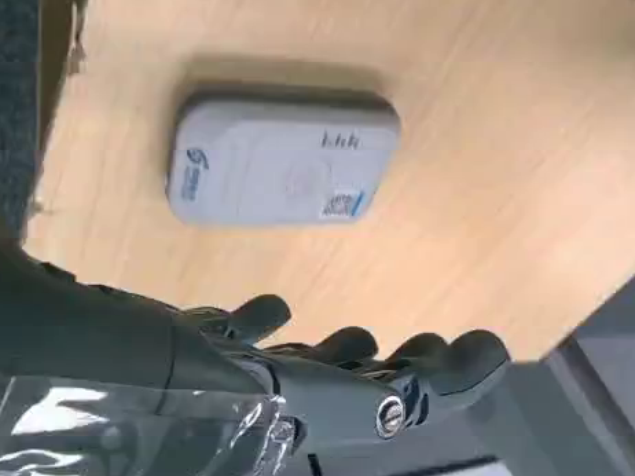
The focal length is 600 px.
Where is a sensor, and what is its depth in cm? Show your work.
Position in the image: (282, 158)
Opposite edges: (171, 151), (389, 162)
Size in pixels = sqrt((389 - 171)^2 + (162 - 151)^2) = 218 px
Actual size: about 12.6 cm
Depth = focal length * actual size / size in pixels = 600 * 12.6 / 218 = 34.7 cm
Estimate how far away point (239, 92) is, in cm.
31.2
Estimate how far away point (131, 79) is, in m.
0.29
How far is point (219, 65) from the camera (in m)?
0.30
